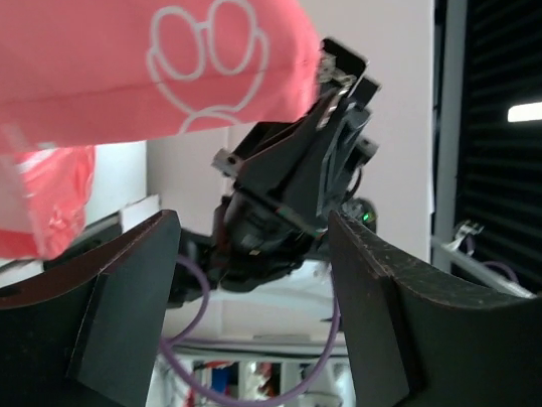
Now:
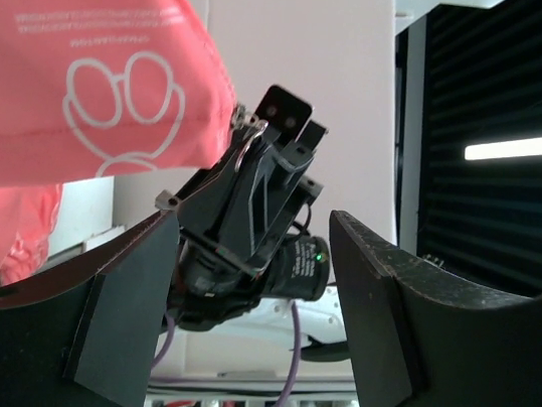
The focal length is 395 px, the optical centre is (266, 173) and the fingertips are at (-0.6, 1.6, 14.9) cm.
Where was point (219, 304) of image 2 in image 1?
[263, 264]
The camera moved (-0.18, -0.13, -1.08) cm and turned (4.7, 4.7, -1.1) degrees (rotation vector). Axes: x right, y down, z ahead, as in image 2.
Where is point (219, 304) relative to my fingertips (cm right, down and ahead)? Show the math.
In image 1: (263, 264)
Lens distortion: small
Corrected for the turn = (263, 264) rotated by (-4.7, -4.7, 1.1) degrees = (228, 299)
Disparity in x = 228 - 219 = 9 px, too small to triangulate
Estimated depth ≈ 34.7 cm
Right of the camera = (x - centre x) × depth / focal length = (219 - 266) × 34.7 / 395 = -4.1 cm
Down from the camera = (y - centre y) × depth / focal length = (304 - 173) × 34.7 / 395 = 11.5 cm
Offset = (right, down, depth) - fingertips = (-4.1, 11.5, 34.7) - (-0.6, 1.6, 14.9) = (-3.5, 9.9, 19.8) cm
Between the fingers? no
